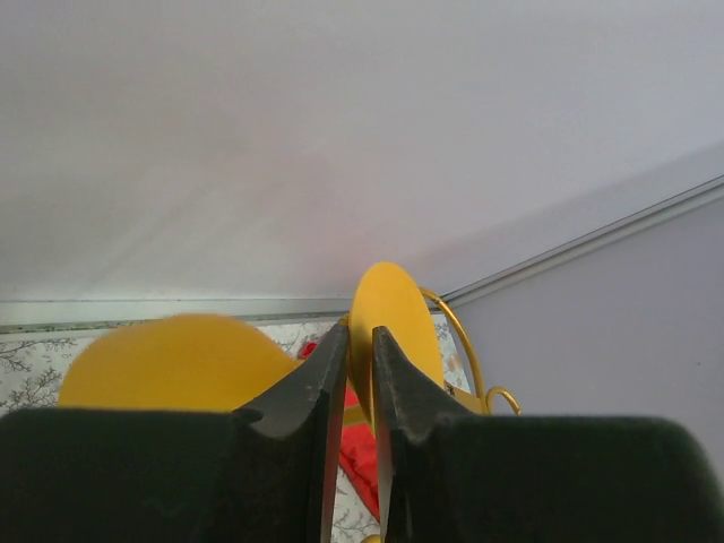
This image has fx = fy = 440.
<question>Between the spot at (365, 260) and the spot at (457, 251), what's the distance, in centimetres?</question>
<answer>16.3 centimetres</answer>
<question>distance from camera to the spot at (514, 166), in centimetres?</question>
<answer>40.9 centimetres</answer>
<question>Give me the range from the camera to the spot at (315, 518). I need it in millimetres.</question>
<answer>69 millimetres</answer>
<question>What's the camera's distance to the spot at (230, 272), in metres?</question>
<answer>0.460 metres</answer>
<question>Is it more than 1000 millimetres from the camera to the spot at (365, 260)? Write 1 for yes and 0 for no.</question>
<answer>0</answer>
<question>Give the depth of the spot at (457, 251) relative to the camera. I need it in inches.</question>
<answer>25.6 inches</answer>
